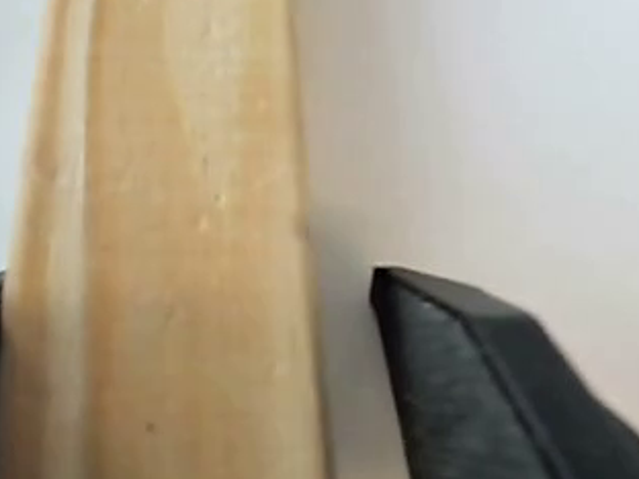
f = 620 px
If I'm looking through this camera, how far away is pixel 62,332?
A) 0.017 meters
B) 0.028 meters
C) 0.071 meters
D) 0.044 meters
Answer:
C) 0.071 meters
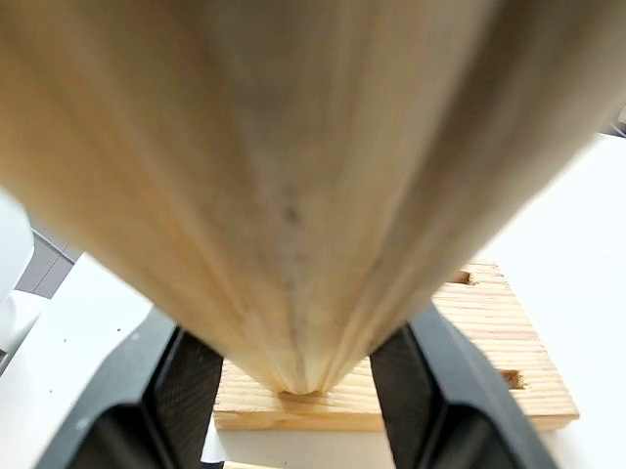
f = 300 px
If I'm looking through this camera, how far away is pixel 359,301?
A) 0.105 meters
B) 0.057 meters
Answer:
B) 0.057 meters
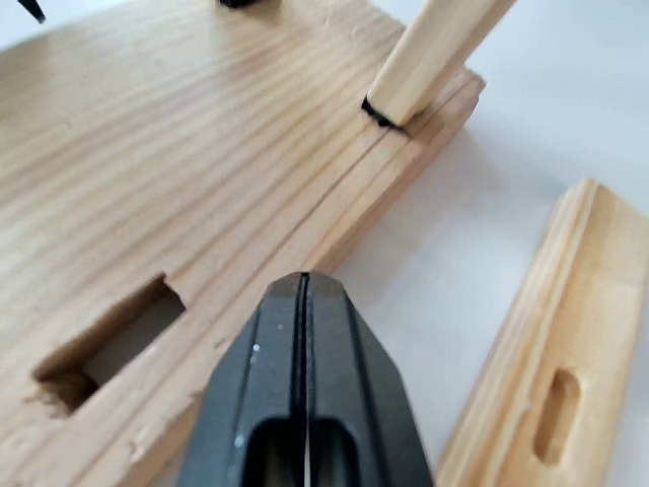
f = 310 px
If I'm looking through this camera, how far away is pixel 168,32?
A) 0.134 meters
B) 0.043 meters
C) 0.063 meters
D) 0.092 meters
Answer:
A) 0.134 meters
